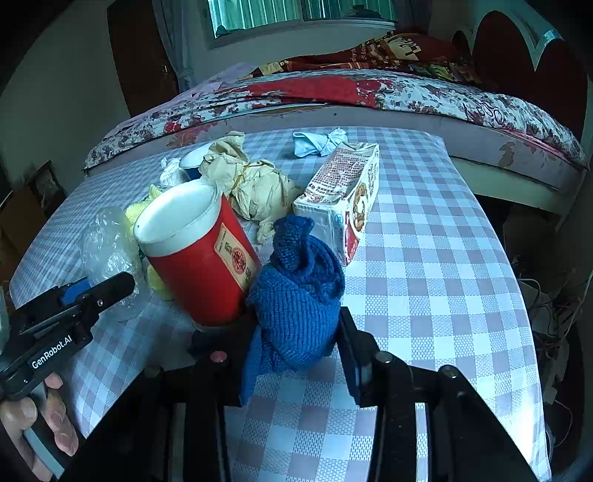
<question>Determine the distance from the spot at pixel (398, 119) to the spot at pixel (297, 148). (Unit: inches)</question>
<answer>10.8 in</answer>
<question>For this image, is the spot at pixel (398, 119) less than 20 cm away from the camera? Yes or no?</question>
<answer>No</answer>
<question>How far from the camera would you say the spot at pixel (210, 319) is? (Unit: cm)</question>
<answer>11.9 cm</answer>
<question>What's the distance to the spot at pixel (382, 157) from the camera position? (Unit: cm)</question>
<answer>26.5 cm</answer>
